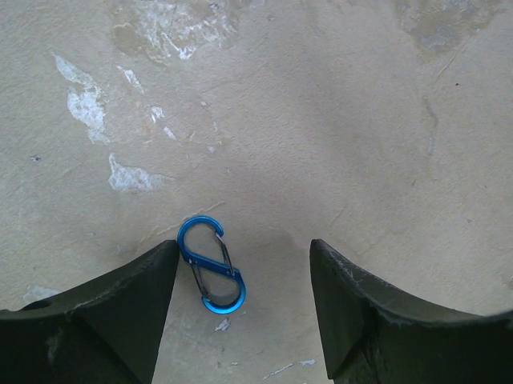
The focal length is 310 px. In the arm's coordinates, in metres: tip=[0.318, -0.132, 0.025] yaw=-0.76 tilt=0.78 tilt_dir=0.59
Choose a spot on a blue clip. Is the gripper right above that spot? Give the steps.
Blue clip: at (198, 262)
Where the gripper would land: (239, 241)
Gap right in the image: about -0.021 m
Gap up in the image: about -0.009 m
Image right, in the arm's axes = (cos(yaw), sin(yaw)) = (cos(-0.76), sin(-0.76)) = (0.725, -0.689)
Image up, in the arm's axes = (-sin(yaw), cos(yaw)) = (0.689, 0.725)
Move = gap right * image right + gap up * image up = -0.021 * (0.725, -0.689) + (-0.009) * (0.689, 0.725) = (-0.021, 0.008) m
Goal = tip + move = (0.318, -0.132) + (-0.021, 0.008) = (0.297, -0.124) m
Distance to move = sqrt((-0.021)^2 + 0.008^2) = 0.022 m
Lined up (within 0.02 m)? 0.022 >= 0.02, so no
